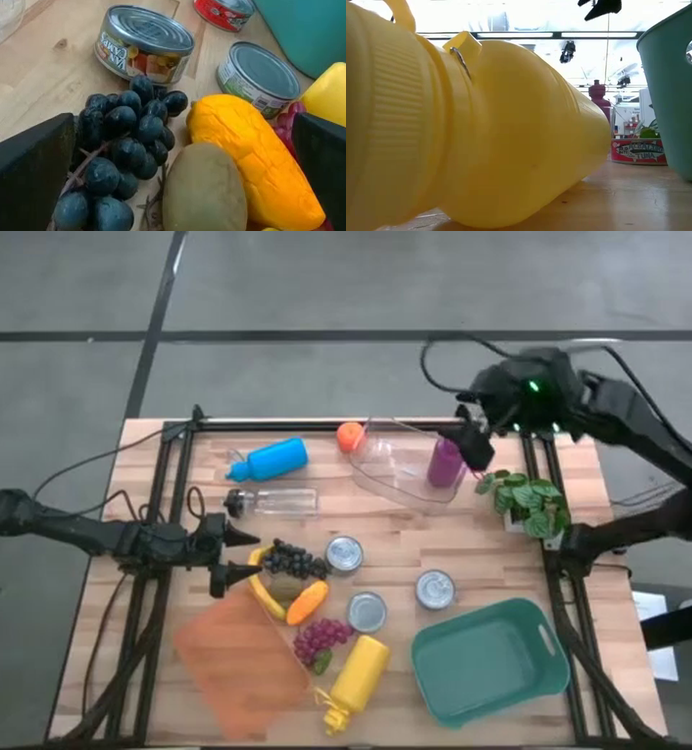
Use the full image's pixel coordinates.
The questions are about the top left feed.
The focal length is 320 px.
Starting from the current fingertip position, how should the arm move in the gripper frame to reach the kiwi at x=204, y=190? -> right: 0.016m, then down: 0.067m, then forward: 0.046m
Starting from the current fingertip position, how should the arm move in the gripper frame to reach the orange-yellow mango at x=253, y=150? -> right: 0.053m, then down: 0.067m, then forward: 0.084m
